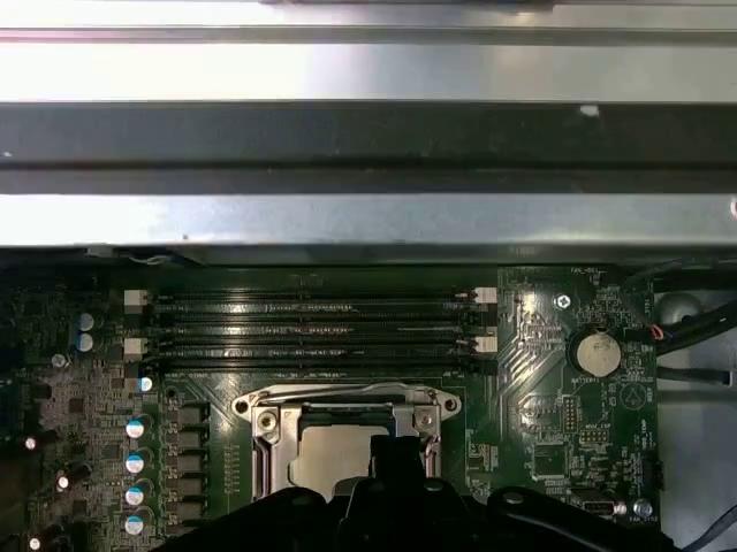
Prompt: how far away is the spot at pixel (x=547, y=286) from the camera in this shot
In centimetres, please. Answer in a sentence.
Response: Seen from the camera, the spot at pixel (x=547, y=286) lies at a depth of 21.0 centimetres.

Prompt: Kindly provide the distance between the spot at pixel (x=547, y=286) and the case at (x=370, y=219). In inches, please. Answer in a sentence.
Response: The 3D distance between the spot at pixel (x=547, y=286) and the case at (x=370, y=219) comes to 6.8 inches.

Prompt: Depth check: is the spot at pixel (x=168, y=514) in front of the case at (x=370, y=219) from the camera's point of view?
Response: No.

